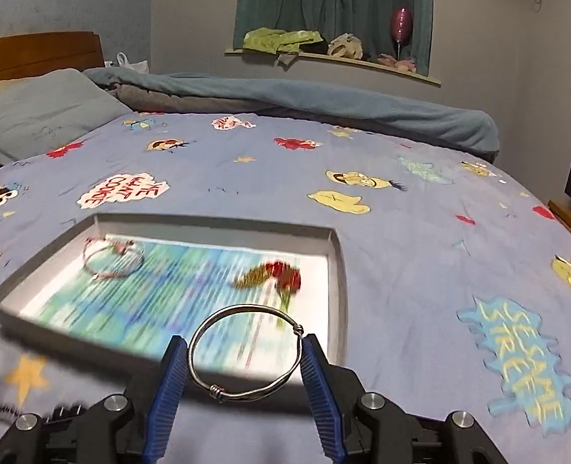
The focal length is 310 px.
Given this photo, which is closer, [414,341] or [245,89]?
[414,341]

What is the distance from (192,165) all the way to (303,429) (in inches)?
21.76

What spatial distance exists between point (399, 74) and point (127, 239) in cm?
228.8

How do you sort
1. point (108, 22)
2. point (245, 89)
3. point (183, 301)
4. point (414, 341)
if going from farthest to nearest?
1. point (108, 22)
2. point (245, 89)
3. point (183, 301)
4. point (414, 341)

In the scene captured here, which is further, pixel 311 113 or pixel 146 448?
pixel 311 113

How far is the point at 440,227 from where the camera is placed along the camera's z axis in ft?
1.42

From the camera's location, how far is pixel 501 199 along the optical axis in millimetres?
614

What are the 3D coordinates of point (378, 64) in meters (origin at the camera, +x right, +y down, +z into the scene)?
(0.723, -1.253, 2.004)

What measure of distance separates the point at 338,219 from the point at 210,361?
276 millimetres

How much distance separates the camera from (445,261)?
0.34 meters

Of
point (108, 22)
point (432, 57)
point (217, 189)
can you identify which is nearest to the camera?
point (217, 189)

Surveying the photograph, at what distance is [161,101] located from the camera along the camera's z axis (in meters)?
1.15

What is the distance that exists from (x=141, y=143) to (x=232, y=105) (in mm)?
500

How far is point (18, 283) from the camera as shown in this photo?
0.21m

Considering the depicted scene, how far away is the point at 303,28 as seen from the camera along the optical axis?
2.39 metres

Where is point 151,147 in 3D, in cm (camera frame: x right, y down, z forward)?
(-33.8, -22.7, 72.9)

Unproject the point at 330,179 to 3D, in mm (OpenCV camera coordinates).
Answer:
(85, -98, 566)

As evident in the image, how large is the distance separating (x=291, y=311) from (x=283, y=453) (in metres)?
0.12

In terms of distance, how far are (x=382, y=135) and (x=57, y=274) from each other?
3.670ft

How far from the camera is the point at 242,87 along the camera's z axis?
45.17 inches

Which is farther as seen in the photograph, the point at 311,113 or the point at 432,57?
the point at 432,57

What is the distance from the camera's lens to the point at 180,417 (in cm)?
15.4

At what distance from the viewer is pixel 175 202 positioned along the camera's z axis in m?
0.44
